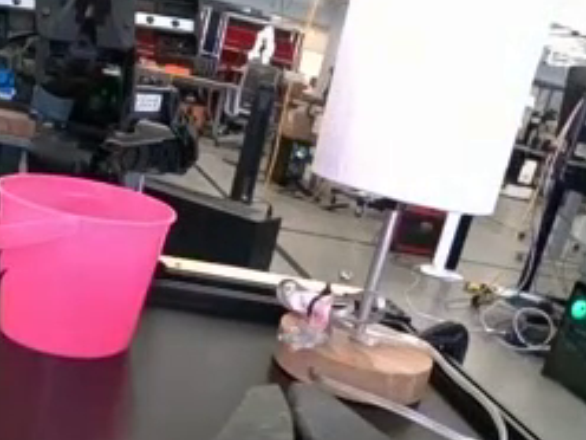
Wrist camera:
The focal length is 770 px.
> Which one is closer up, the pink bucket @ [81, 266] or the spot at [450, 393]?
The pink bucket @ [81, 266].
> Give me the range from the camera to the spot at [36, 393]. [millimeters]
495 millimeters.
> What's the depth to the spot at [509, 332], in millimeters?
4011 millimeters.
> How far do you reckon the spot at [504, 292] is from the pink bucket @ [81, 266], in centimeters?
381.2 centimeters.
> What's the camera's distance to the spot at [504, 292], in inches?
162.9 inches.
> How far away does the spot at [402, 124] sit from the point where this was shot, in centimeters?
60.0 centimeters.
